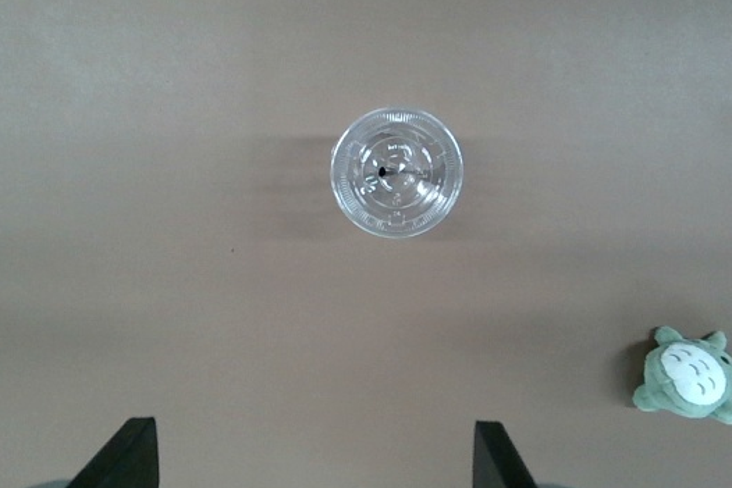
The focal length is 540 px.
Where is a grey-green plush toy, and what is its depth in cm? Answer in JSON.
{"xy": [695, 381], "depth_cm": 52.5}
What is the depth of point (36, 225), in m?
0.55
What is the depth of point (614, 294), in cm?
57.5
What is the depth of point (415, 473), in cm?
61.7
